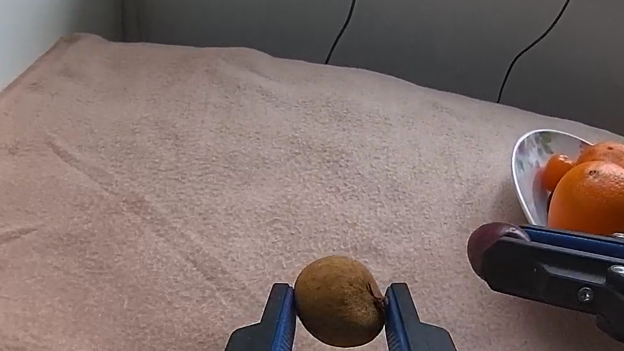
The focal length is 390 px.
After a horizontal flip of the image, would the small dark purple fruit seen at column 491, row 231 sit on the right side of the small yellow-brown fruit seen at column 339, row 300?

No

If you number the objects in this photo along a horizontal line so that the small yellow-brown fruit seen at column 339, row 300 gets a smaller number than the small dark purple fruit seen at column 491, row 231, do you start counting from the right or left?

Left

